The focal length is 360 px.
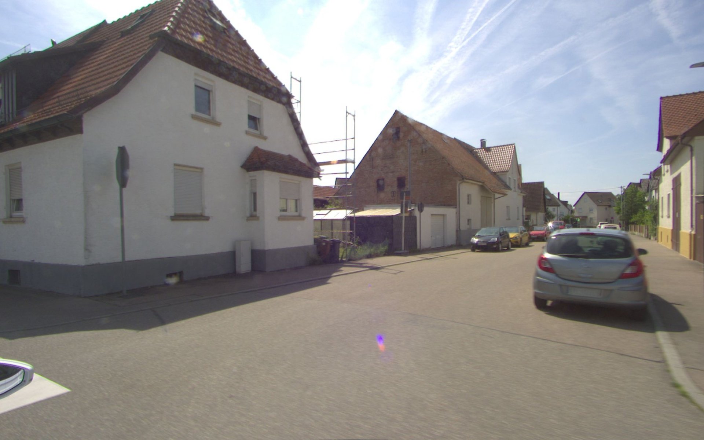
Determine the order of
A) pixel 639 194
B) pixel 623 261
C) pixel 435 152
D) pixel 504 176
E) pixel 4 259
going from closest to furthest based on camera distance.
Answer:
pixel 623 261
pixel 4 259
pixel 435 152
pixel 504 176
pixel 639 194

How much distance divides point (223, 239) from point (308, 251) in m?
3.51

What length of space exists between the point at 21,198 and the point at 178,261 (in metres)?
4.69

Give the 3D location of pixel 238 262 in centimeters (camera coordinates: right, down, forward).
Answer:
(-367, 110, 1155)

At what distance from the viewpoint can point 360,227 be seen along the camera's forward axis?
1975cm

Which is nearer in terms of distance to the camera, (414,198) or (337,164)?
(337,164)

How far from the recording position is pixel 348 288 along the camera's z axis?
358 inches

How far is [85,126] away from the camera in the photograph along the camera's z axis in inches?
312

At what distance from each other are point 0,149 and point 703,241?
23.9 metres

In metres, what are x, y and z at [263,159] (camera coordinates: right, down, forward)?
(-2.87, -2.09, 11.66)

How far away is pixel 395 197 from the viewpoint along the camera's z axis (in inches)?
1145

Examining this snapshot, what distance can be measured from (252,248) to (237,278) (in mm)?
1682

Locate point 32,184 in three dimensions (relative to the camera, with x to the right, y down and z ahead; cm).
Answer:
(-803, -103, 905)

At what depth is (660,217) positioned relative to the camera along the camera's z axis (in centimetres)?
2846

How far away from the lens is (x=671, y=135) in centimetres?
2229

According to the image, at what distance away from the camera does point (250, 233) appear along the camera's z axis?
12.2m

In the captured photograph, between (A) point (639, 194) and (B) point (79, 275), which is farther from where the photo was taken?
(A) point (639, 194)

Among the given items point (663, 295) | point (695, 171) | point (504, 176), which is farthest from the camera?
point (504, 176)

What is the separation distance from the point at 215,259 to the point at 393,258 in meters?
8.52

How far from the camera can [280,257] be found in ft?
40.7

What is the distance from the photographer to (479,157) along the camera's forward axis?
40.3m

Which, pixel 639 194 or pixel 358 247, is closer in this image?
pixel 358 247

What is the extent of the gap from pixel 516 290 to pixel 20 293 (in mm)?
11555
